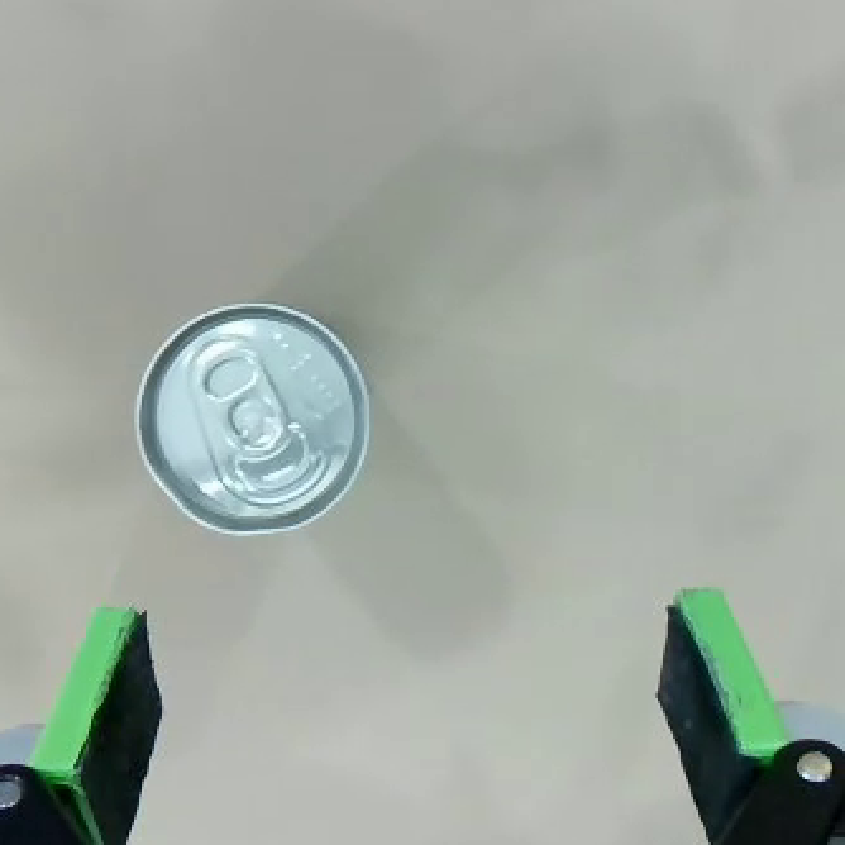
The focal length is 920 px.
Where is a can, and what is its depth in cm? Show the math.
Location: (254, 403)
Endpoints: (137, 418), (368, 418)
Apparent span = 368 - 137 = 231 px
True span ~ 5.2 cm
Depth = focal length * true span / apparent span = 920 * 5.2 / 231 = 20.7 cm
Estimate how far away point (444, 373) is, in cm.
33.5
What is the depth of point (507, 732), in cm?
35.2
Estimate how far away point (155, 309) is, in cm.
32.6
